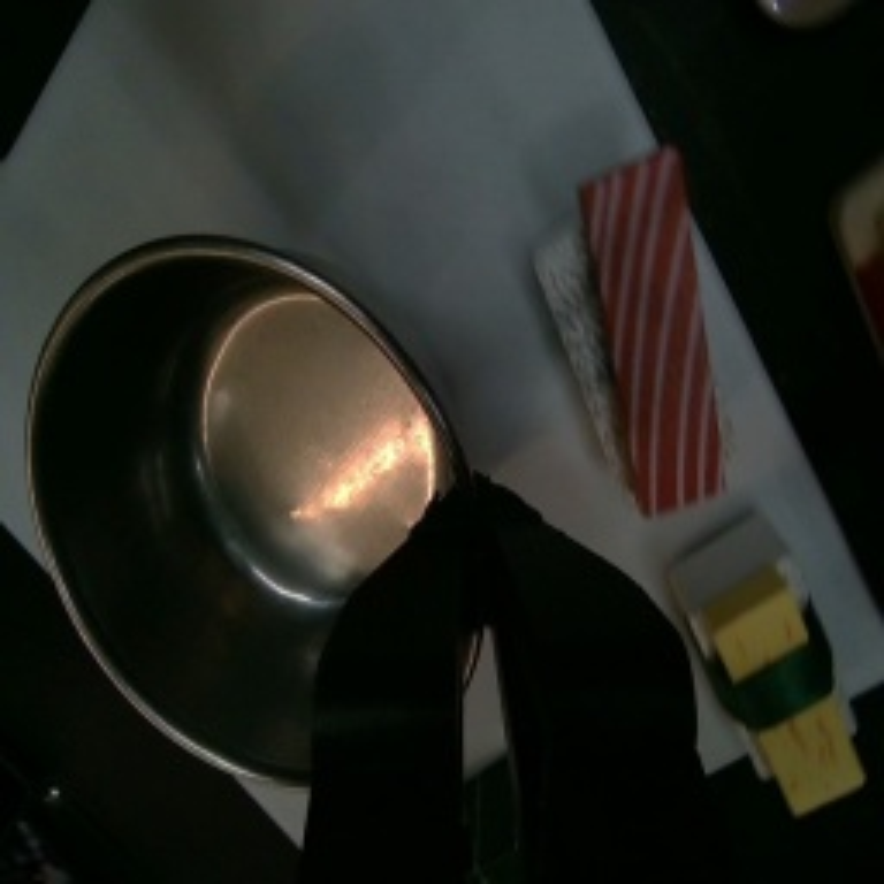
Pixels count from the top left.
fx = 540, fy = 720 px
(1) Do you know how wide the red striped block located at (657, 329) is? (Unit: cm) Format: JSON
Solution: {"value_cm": 4.0}
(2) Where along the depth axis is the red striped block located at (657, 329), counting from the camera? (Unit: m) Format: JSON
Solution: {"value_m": 0.153}
